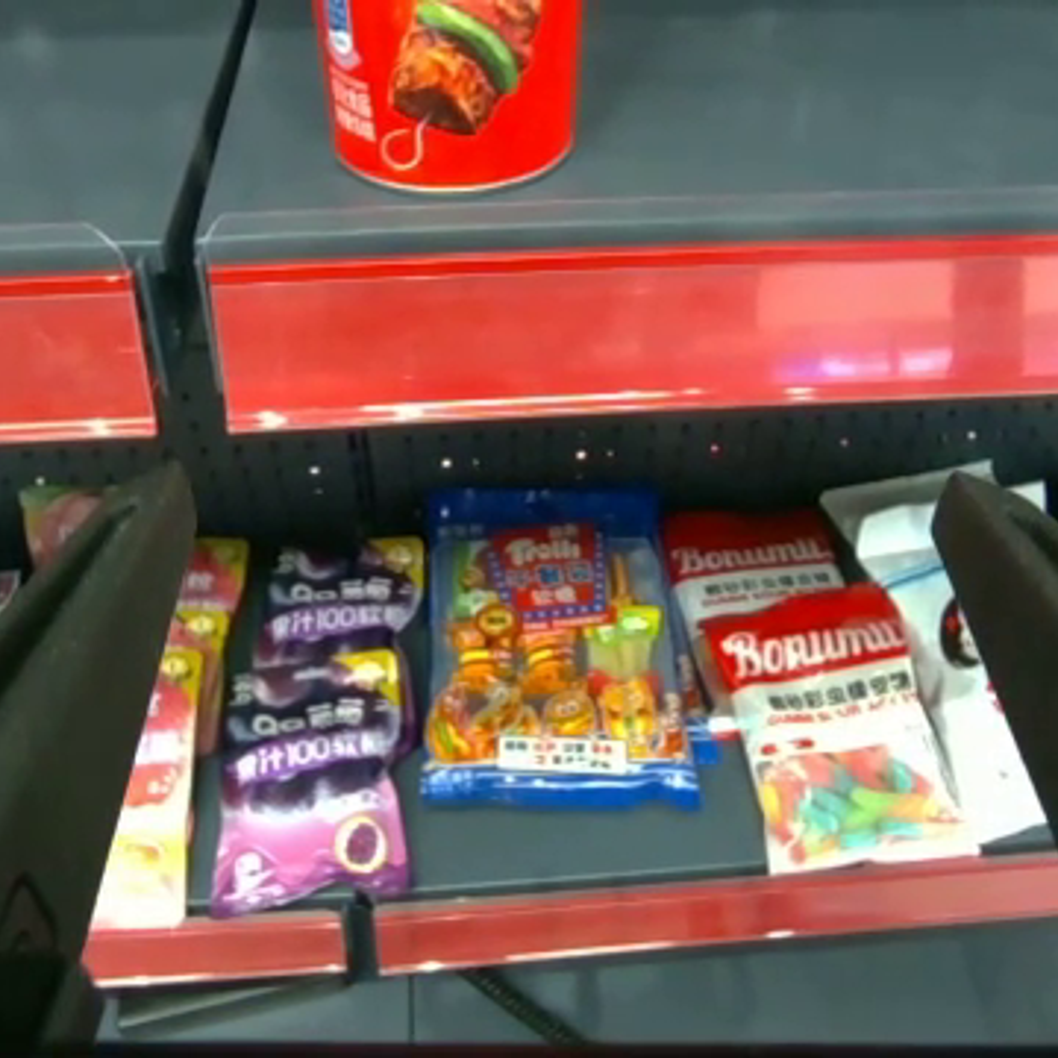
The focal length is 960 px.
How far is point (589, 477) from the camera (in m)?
0.70
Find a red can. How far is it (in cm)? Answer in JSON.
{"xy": [451, 69], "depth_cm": 25.2}
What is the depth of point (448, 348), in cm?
27.4
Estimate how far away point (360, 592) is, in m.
0.65
